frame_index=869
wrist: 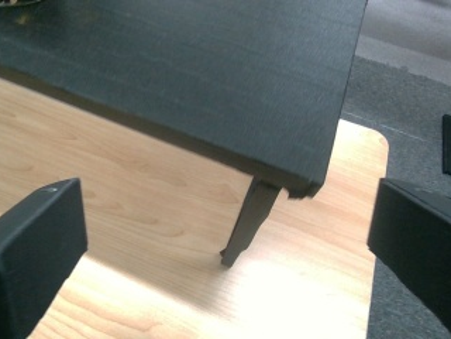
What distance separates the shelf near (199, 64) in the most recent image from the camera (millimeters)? 173
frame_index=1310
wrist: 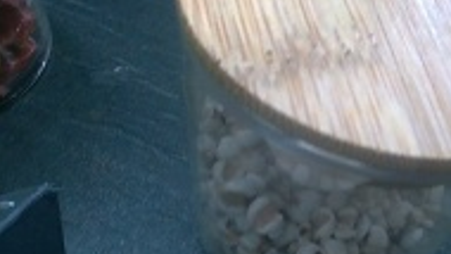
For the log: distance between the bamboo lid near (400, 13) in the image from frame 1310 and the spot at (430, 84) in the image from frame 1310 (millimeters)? 13
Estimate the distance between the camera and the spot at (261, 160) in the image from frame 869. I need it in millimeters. 145
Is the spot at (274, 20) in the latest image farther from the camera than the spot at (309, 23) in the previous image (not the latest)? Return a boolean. False
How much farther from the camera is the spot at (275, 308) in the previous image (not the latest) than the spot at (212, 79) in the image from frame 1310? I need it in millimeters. 240
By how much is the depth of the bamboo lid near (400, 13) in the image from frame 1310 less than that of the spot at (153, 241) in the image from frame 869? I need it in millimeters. 255
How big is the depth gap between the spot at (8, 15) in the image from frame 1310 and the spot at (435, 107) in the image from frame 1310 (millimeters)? 83
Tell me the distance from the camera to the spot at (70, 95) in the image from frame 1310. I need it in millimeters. 162
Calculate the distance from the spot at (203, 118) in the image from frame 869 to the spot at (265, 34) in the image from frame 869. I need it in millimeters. 78
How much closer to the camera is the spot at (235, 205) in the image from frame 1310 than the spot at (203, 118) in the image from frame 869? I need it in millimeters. 65
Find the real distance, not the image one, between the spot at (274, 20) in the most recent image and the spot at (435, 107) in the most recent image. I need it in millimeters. 24
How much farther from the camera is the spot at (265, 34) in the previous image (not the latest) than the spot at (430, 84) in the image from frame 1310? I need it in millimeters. 129
